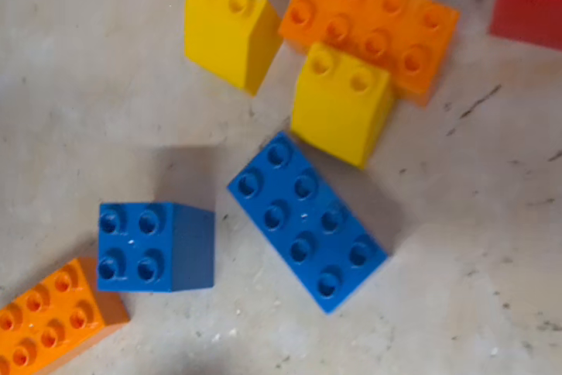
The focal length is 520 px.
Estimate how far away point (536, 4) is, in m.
0.177
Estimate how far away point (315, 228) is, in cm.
20.3
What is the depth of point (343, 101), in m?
0.193
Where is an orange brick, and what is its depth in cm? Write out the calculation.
Position in the image: (62, 317)
Edges: (21, 294), (66, 361)
Span in the image = √((66 - 21)² + (361 - 294)²) = 81 px
Physical span ≈ 3.3 cm
Depth = focal length · physical span / span in the image = 520 · 3.3 / 81 = 21.2 cm
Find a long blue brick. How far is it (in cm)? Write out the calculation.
Position in the image: (289, 201)
Edges: (253, 159), (357, 285)
Span in the image = √((357 - 253)² + (285 - 159)²) = 163 px
Physical span ≈ 6.3 cm
Depth = focal length · physical span / span in the image = 520 · 6.3 / 163 = 20.1 cm
